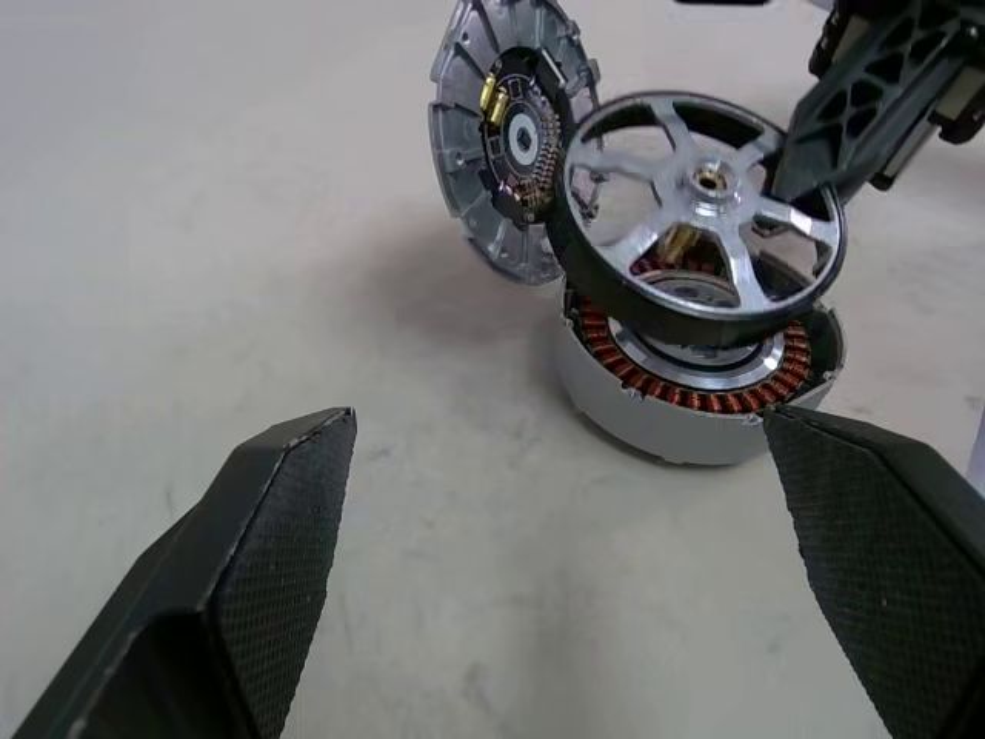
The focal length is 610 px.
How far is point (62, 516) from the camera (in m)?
0.155
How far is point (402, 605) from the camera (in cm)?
14.4
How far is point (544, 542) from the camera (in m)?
0.157
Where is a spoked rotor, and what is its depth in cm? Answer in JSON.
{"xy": [710, 203], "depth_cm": 15.8}
